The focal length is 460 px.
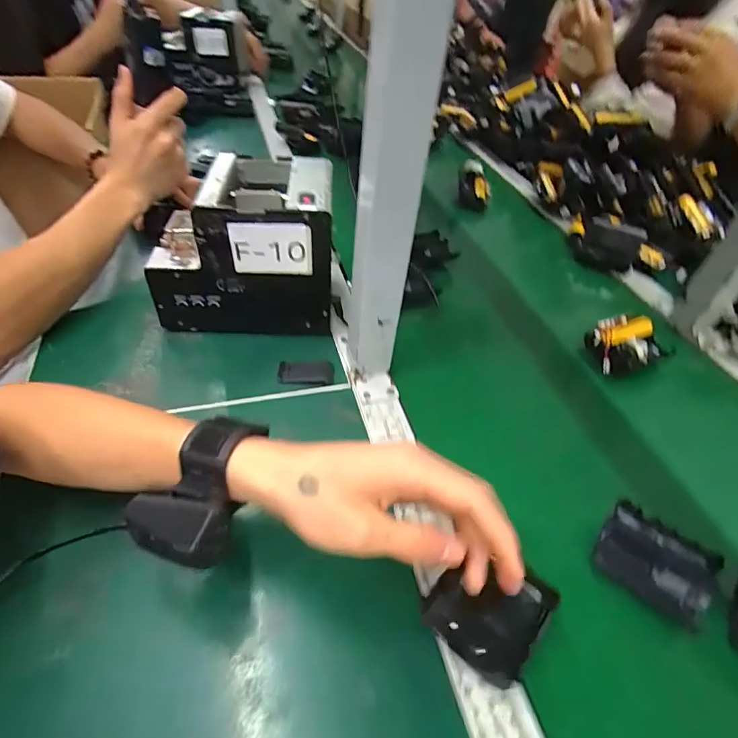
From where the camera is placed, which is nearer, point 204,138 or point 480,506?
point 480,506

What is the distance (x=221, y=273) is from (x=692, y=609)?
0.478 m

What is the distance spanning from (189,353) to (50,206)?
610 millimetres

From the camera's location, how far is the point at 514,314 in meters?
0.570

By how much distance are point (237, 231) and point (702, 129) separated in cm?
89.4

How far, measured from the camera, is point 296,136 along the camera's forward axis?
0.922 metres

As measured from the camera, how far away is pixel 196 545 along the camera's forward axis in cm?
24.0

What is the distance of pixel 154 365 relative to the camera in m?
0.460

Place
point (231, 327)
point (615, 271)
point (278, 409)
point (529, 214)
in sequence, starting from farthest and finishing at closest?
point (529, 214) → point (615, 271) → point (231, 327) → point (278, 409)

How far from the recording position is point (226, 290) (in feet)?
1.508

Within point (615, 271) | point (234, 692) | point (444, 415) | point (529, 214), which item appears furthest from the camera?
point (529, 214)

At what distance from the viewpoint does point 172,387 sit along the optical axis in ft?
1.483

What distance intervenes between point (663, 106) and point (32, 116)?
129.2 cm

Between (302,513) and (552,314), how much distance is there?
68.0 cm

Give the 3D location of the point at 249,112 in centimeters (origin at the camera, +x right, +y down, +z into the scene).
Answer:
(-27.0, -58.0, 102.8)

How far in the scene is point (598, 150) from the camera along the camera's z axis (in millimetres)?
843

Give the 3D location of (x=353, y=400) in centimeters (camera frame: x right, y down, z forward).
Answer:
(-1.6, 3.2, 45.9)

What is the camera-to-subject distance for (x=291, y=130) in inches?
35.38

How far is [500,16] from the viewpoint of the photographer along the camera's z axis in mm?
1606

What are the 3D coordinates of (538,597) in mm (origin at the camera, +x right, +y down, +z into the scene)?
(120, 162, 323)

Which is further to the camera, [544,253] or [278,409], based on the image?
[544,253]

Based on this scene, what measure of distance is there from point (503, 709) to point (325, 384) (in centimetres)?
29.1

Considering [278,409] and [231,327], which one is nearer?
[278,409]
